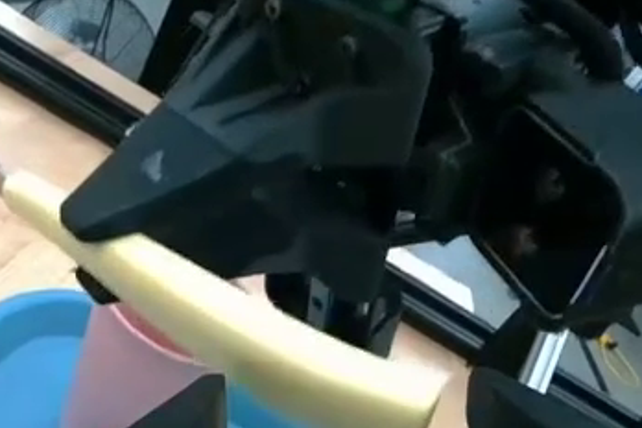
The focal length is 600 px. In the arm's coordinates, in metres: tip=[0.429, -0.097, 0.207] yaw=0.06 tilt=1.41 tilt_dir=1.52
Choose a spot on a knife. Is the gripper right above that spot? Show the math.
Knife: at (244, 325)
Going straight down, the gripper lands: below the picture
Offset right in the picture ~ -0.022 m
Offset up in the picture ~ 0.003 m
Picture right, in the arm's axes = (cos(yaw), sin(yaw)) = (cos(0.06), sin(0.06)) = (0.998, 0.060)
Picture up, in the arm's axes = (-sin(yaw), cos(yaw)) = (-0.060, 0.998)
Move = offset right * picture right + offset up * picture up = -0.022 * (0.998, 0.060) + 0.003 * (-0.060, 0.998) = (-0.022, 0.002) m
Goal = tip + move = (0.429, -0.097) + (-0.022, 0.002) = (0.407, -0.095) m
Length of the move = sqrt((-0.022)**2 + 0.002**2) = 0.022 m
Lined up (within 0.02 m)? 0.022 >= 0.02, so no
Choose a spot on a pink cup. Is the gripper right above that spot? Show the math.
Pink cup: at (120, 371)
Going straight down, the gripper lands: below the picture
Offset right in the picture ~ -0.022 m
Offset up in the picture ~ 0.120 m
Picture right, in the arm's axes = (cos(yaw), sin(yaw)) = (cos(0.06), sin(0.06)) = (0.998, 0.060)
Picture up, in the arm's axes = (-sin(yaw), cos(yaw)) = (-0.060, 0.998)
Move = offset right * picture right + offset up * picture up = -0.022 * (0.998, 0.060) + 0.120 * (-0.060, 0.998) = (-0.029, 0.118) m
Goal = tip + move = (0.429, -0.097) + (-0.029, 0.118) = (0.400, 0.021) m
Length of the move = sqrt((-0.029)**2 + 0.118**2) = 0.122 m
Lined up (within 0.02 m)? 0.122 >= 0.02, so no
